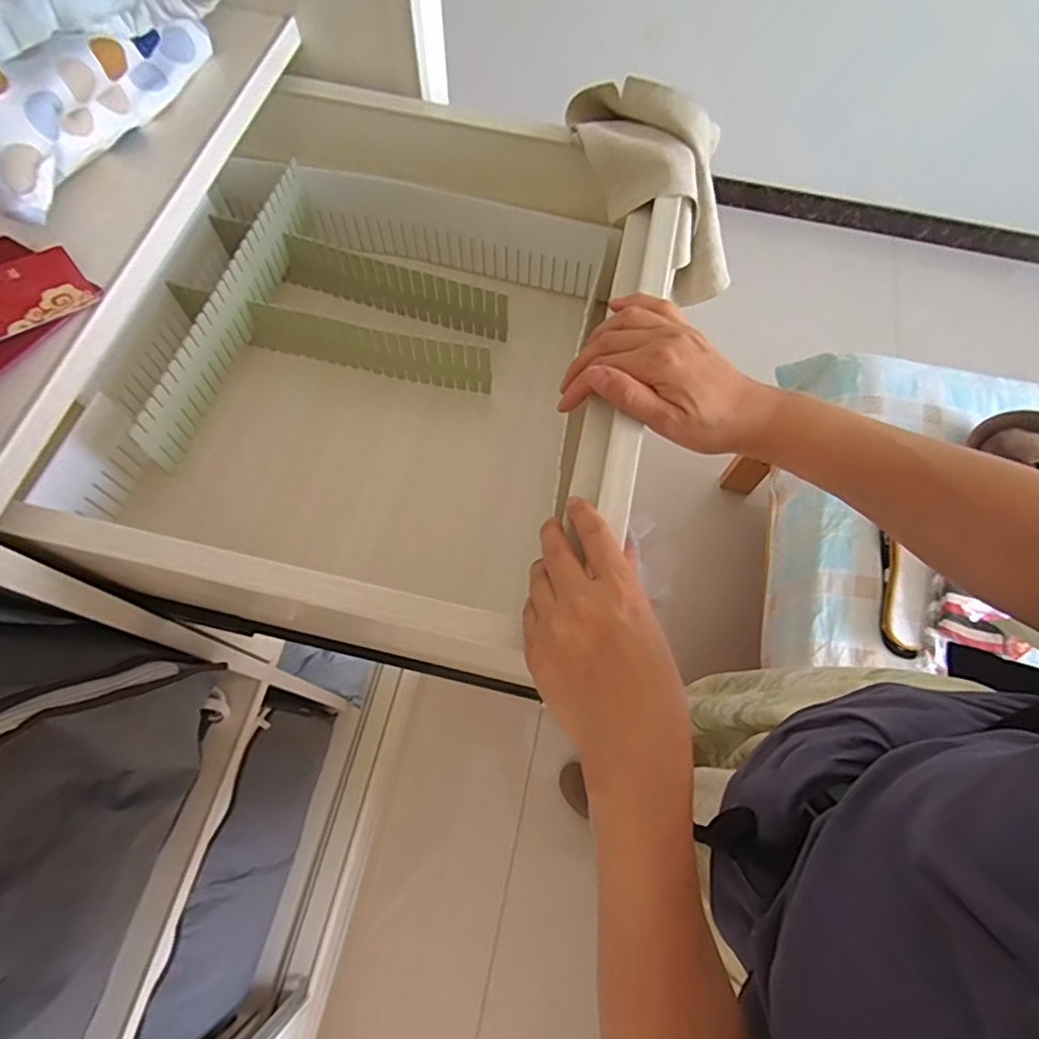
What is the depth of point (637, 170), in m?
0.450
